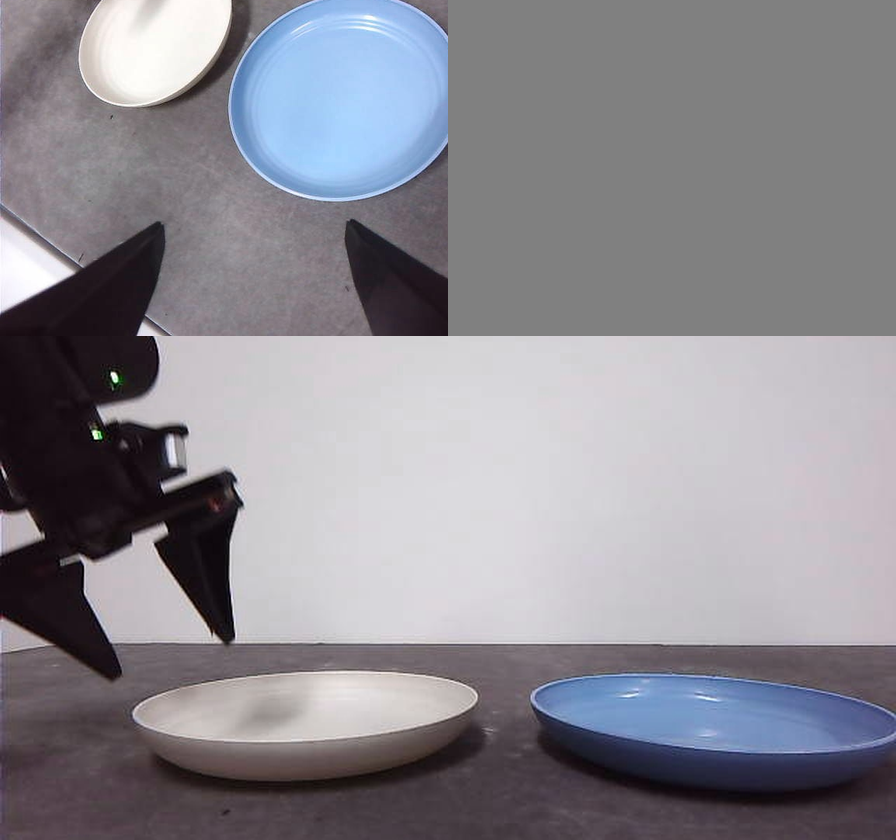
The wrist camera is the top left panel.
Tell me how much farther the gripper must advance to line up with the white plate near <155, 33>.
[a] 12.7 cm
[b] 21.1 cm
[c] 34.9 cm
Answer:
c
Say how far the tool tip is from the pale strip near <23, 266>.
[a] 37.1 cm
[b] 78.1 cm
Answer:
a
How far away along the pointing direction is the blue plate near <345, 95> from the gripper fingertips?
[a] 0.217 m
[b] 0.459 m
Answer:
a
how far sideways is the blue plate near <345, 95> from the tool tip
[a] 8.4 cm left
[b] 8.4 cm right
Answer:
b
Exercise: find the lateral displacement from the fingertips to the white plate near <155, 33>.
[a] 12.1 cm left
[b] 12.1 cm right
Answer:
a
